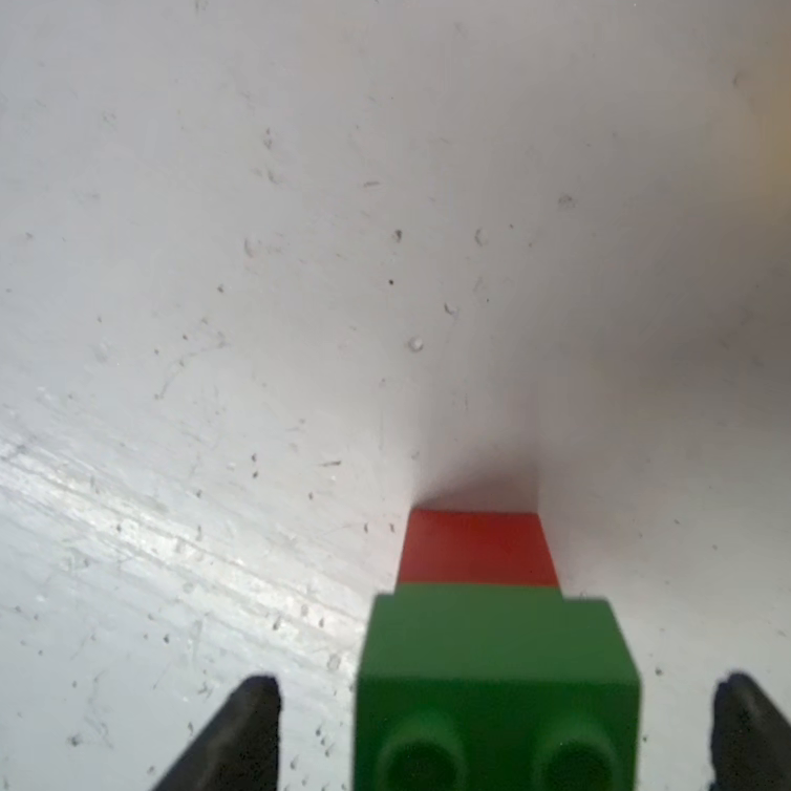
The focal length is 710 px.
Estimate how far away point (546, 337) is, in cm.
17.2
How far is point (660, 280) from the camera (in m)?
0.173
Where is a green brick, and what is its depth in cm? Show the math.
Location: (499, 691)
Edges: (354, 764), (634, 772)
Size in pixels = √((634 - 354)² + (772 - 764)²) = 280 px
Physical size ≈ 3.0 cm
Distance from the camera = focal length × physical size / size in pixels = 710 × 3.0 / 280 = 7.6 cm
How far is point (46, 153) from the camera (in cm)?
16.2
